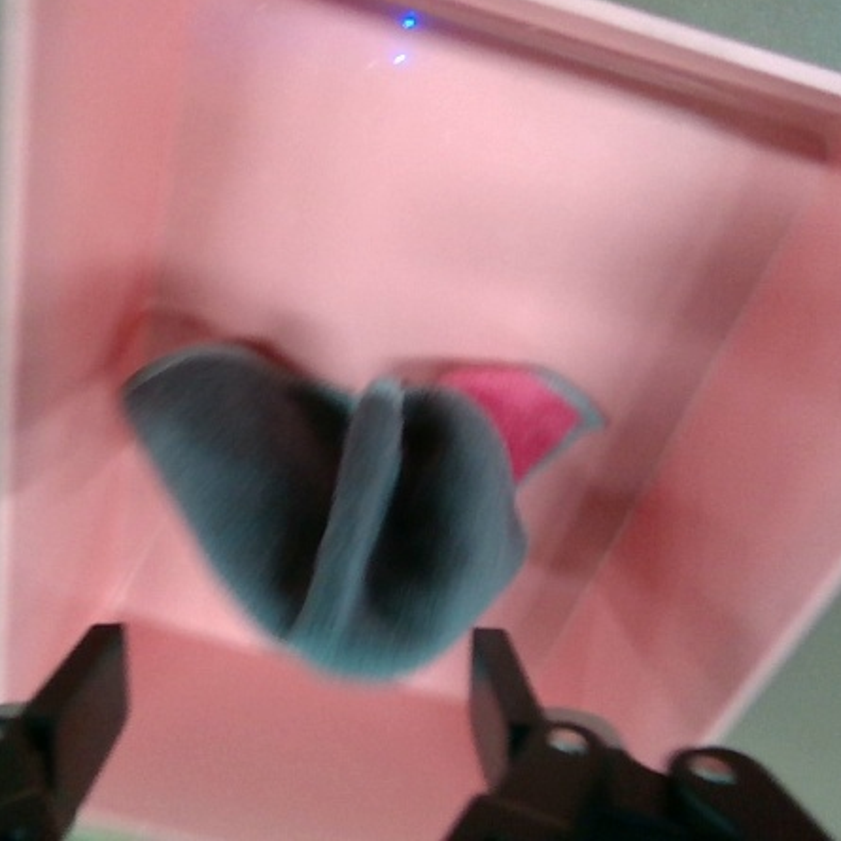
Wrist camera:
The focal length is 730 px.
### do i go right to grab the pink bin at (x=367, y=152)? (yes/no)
Yes.

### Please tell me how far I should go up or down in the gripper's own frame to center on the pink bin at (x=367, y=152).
Up 133 millimetres.

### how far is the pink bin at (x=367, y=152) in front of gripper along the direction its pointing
112 millimetres.

